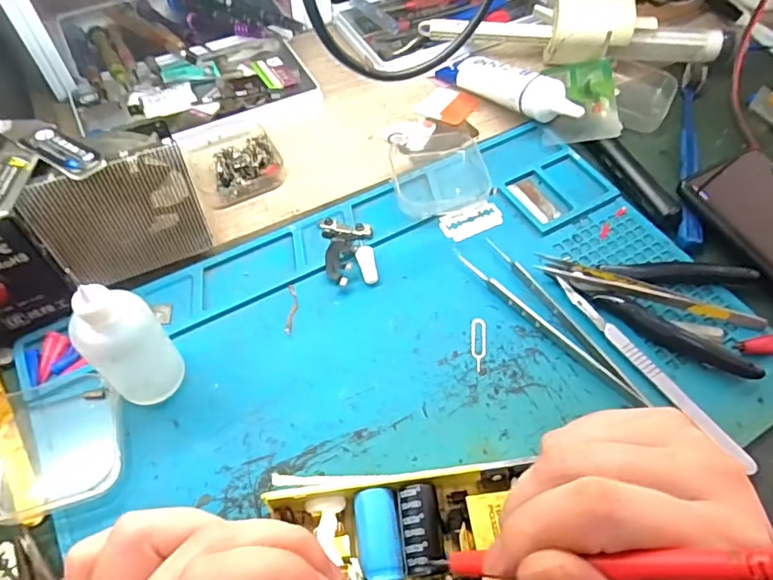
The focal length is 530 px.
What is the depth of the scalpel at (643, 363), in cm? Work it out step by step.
Edges: (557, 281), (756, 473)
Physical span ~ 15.2 cm
Apparent span = sqrt((756 - 557)**2 + (473 - 281)**2) = 277 px
Distance = focal length * physical span / apparent span = 530 * 15.2 / 277 = 29.1 cm
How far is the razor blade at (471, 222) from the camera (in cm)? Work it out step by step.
Edges: (442, 232), (498, 208)
Physical span ~ 4.1 cm
Apparent span = sqrt((498 - 442)**2 + (232 - 208)**2) = 61 px
Distance = focal length * physical span / apparent span = 530 * 4.1 / 61 = 35.6 cm
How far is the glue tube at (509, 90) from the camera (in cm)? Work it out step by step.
Edges: (454, 62), (583, 116)
Physical span ~ 10.7 cm
Apparent span = sqrt((583 - 454)**2 + (116 - 62)**2) = 140 px
Distance = focal length * physical span / apparent span = 530 * 10.7 / 140 = 40.5 cm
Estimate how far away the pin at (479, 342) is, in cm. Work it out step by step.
Edges: (477, 318), (478, 373)
Physical span ~ 3.1 cm
Apparent span = sqrt((478 - 477)**2 + (373 - 318)**2) = 55 px
Distance = focal length * physical span / apparent span = 530 * 3.1 / 55 = 29.9 cm
